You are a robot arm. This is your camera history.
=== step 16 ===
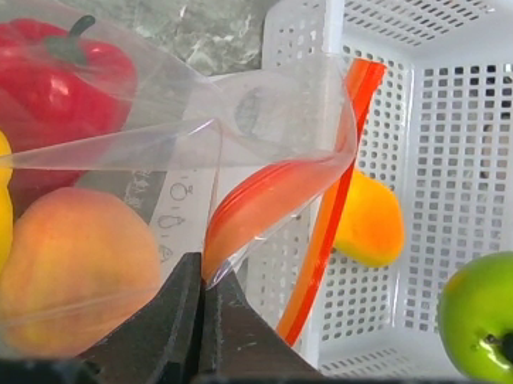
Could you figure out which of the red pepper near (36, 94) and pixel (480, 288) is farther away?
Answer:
Pixel (480, 288) is further.
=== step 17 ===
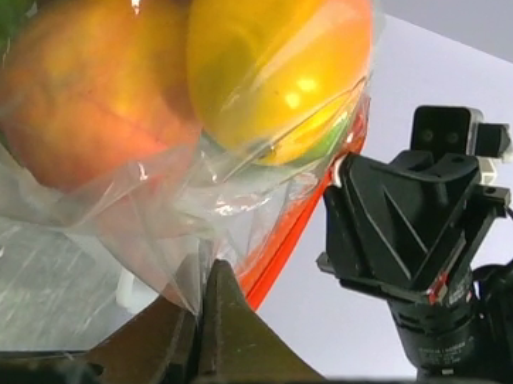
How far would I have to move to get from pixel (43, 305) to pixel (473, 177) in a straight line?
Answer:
Around 0.380 metres.
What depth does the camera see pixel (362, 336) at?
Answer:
Somewhere near 0.845 metres.
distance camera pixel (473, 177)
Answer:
Pixel (473, 177) sits about 0.331 metres away.
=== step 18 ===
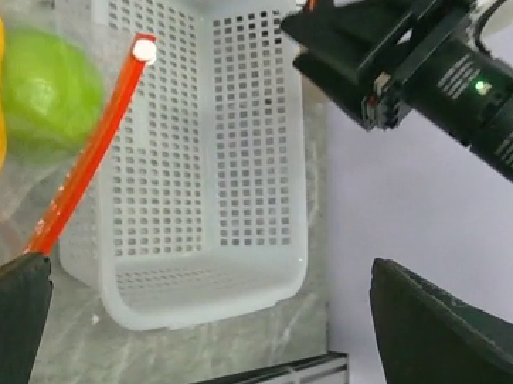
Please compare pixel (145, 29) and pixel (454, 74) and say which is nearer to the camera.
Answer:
Looks like pixel (454, 74).
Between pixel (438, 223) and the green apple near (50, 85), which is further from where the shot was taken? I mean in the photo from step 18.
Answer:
Pixel (438, 223), it's more distant.
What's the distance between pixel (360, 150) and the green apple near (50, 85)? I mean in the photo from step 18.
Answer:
Around 0.656 metres.
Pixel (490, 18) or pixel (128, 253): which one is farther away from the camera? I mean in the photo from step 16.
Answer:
I'd go with pixel (490, 18).
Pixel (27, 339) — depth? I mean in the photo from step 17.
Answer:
Its depth is about 0.495 metres.
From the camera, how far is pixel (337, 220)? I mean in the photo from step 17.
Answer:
The camera is 0.289 metres from pixel (337, 220).
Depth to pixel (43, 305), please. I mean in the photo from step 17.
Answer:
It's 0.497 metres away.
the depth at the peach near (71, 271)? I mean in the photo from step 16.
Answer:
About 0.217 metres.
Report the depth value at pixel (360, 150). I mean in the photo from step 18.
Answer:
Close to 0.878 metres.
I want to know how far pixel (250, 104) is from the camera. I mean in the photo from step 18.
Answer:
0.567 metres or so.
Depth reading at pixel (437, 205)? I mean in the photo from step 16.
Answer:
It's 0.524 metres away.
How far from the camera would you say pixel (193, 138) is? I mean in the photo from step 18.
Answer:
About 0.586 metres.
